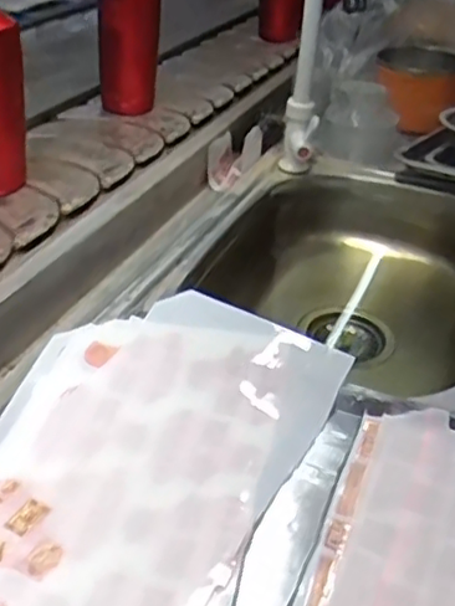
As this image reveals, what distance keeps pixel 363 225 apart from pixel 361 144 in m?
0.116

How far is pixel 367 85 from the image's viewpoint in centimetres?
97.6

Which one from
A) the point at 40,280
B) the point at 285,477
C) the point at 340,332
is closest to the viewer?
the point at 285,477

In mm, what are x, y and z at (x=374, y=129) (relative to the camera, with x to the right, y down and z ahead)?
(200, -236, 960)

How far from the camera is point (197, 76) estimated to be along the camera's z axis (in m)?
1.145

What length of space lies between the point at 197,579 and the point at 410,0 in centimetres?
98.0

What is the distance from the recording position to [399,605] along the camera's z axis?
1.361 ft

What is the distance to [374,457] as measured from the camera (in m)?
0.513

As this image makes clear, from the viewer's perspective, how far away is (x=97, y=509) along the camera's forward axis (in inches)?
18.54

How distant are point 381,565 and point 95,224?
0.430 m

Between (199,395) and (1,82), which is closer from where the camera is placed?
(199,395)

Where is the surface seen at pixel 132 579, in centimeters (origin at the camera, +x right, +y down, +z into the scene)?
(-5.5, 16.0, 42.7)

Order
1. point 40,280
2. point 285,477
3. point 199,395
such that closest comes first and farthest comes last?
point 285,477, point 199,395, point 40,280

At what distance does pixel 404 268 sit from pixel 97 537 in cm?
52.3

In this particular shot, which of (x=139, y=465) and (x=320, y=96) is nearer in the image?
(x=139, y=465)

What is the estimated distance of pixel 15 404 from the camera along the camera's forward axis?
53.0cm

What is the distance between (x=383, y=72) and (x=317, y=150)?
161 mm

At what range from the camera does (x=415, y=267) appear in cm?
85.3

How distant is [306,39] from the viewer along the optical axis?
829mm

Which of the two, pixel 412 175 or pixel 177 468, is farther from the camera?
pixel 412 175

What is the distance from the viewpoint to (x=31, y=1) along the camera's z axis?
167.1cm

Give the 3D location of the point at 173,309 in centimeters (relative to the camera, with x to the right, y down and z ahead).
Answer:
(-4.6, 0.6, 61.4)

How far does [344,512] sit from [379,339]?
336mm
